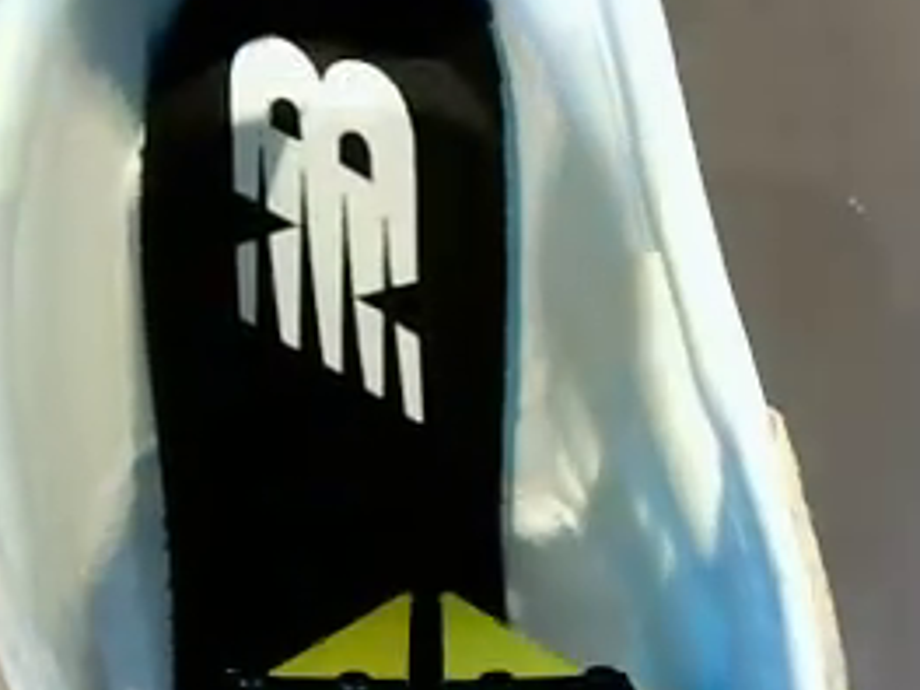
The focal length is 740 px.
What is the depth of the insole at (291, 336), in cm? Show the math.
Physical size: about 5.5 cm
Edge pixels: (147, 340), (503, 331)
Apparent size = sqrt((503 - 147)^2 + (340 - 331)^2) = 356 px
Distance = focal length * physical size / apparent size = 740 * 5.5 / 356 = 11.4 cm
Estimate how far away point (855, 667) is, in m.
0.183
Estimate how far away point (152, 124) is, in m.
0.106
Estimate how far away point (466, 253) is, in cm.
11.0
